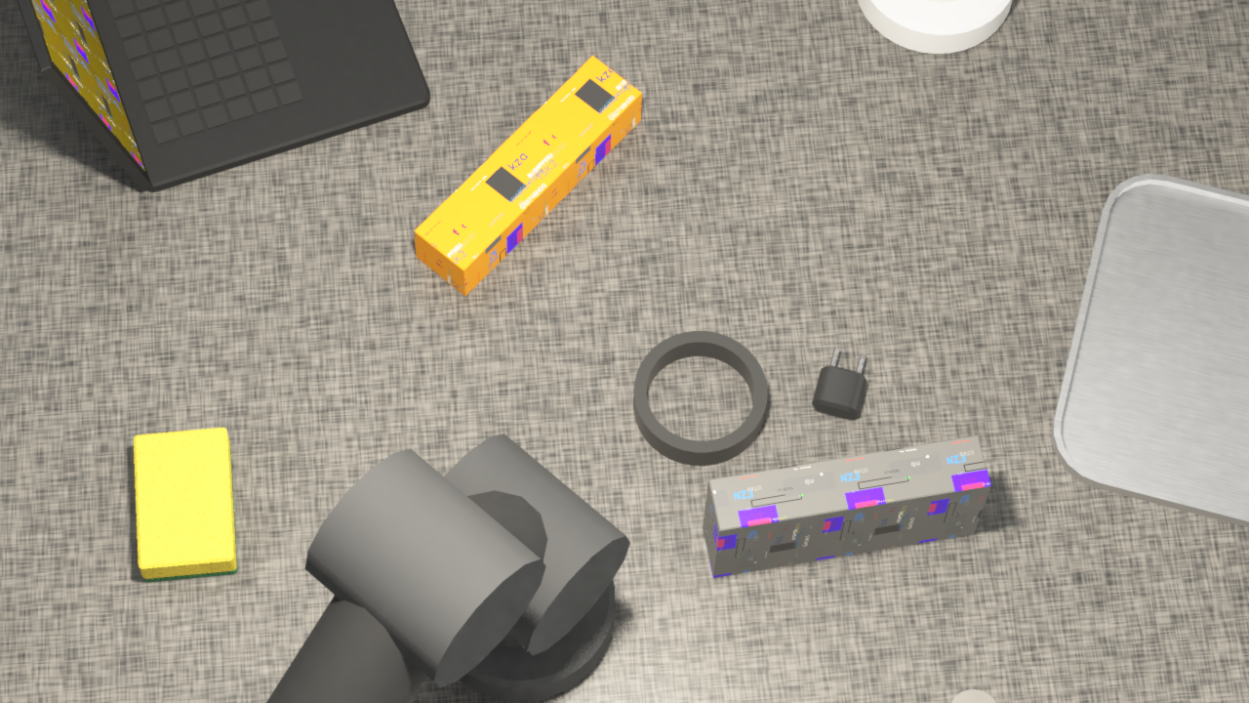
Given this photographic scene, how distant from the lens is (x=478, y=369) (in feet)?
6.72

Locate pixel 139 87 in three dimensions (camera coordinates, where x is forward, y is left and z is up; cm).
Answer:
(212.4, 35.8, 19.4)

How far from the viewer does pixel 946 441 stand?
6.344 feet

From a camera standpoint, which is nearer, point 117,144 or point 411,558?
point 411,558

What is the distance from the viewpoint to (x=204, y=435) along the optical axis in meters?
1.99

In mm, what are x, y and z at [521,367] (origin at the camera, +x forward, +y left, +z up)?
(2049, 73, -11)

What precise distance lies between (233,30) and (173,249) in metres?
0.18

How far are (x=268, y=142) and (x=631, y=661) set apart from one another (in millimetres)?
474

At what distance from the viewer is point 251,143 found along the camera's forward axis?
2108 mm

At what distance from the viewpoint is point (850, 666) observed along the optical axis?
1959 millimetres

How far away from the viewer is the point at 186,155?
2.10m

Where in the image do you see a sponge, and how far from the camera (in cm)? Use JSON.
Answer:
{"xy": [184, 505], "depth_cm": 196.8}

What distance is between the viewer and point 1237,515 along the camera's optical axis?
200.1 cm

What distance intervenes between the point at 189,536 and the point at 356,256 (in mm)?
253

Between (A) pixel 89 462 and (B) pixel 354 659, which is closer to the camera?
(B) pixel 354 659

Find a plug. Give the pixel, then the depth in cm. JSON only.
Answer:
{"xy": [840, 389], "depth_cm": 202.7}

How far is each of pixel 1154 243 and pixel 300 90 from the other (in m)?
0.64

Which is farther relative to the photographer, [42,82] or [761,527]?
[42,82]

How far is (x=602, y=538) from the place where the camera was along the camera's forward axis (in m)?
1.81
